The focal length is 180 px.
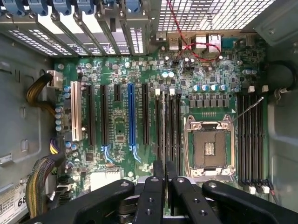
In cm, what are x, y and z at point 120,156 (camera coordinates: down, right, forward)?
(6.3, -4.2, 27.3)

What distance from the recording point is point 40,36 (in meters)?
0.19

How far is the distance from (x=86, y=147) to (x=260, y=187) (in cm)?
26.2

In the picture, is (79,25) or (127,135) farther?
(127,135)

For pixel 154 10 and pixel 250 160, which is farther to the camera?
pixel 250 160

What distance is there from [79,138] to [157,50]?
17.2 centimetres

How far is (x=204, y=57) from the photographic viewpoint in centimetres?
27.3

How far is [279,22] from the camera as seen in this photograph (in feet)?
0.62

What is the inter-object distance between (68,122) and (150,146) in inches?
4.95

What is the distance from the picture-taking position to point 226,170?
0.27 meters

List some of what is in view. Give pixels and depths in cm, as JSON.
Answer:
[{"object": "CPU socket", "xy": [209, 147], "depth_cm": 27.5}]

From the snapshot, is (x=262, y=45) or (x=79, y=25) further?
(x=262, y=45)

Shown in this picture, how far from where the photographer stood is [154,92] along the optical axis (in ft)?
0.89

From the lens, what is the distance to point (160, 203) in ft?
0.27

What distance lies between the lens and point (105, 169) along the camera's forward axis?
0.27 metres

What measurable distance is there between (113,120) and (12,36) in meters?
0.15

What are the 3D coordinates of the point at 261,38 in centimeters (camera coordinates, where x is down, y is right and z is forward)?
(-11.2, 16.7, 26.9)

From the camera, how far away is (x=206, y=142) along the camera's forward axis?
0.27 m
